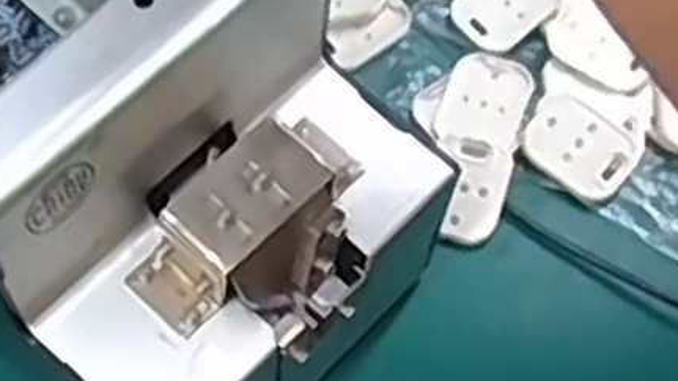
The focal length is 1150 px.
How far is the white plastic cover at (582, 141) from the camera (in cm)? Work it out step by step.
Endpoints: (531, 116), (626, 181)
Physical span ~ 4.2 cm
Apparent span = sqrt((626 - 531)**2 + (181 - 116)**2) = 115 px
Depth = focal length * physical span / apparent span = 1150 * 4.2 / 115 = 42.0 cm
